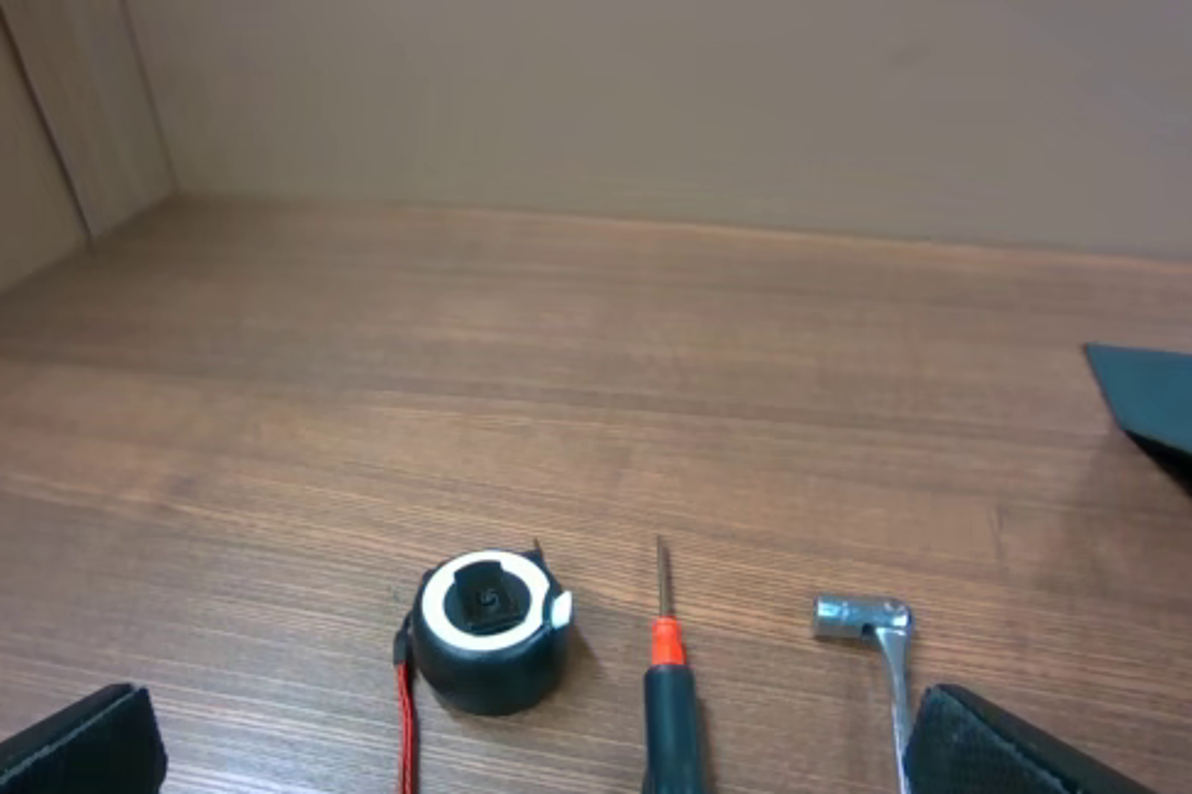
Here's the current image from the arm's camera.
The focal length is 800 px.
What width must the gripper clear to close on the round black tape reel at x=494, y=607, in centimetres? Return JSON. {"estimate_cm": 5.2}
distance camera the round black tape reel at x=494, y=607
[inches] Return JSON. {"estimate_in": 10.8}
